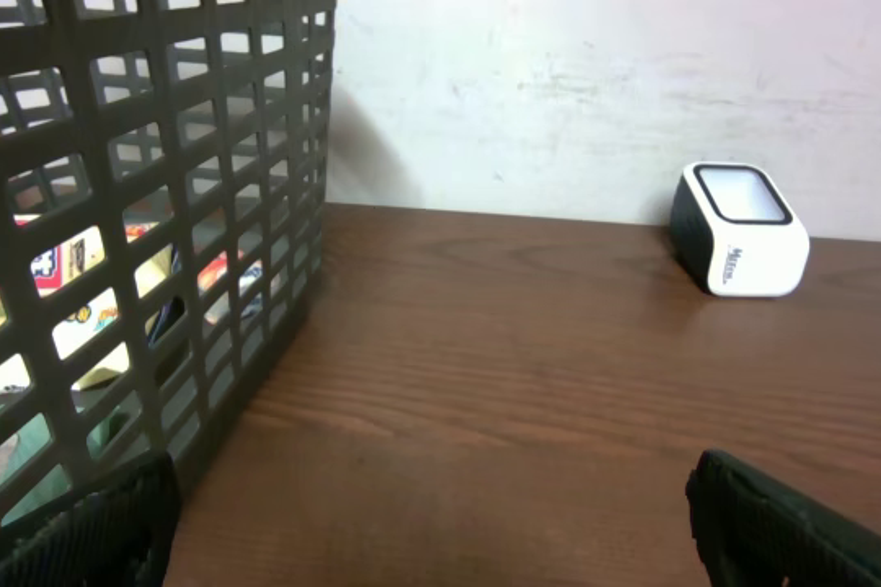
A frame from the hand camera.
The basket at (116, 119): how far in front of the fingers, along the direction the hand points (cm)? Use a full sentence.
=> Only counting the approach direction, the basket at (116, 119) is forward of the fingertip plane by 10.5 cm.
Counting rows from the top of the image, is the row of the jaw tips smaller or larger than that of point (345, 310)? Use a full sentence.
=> The row number is larger for the jaw tips.
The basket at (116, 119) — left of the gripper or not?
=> Yes
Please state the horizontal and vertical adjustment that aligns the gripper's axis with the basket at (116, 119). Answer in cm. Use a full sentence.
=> The sideways and vertical offset from the gripper's axis to the basket at (116, 119) is 10.0 cm left and 4.9 cm up.
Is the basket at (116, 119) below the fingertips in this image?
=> No.
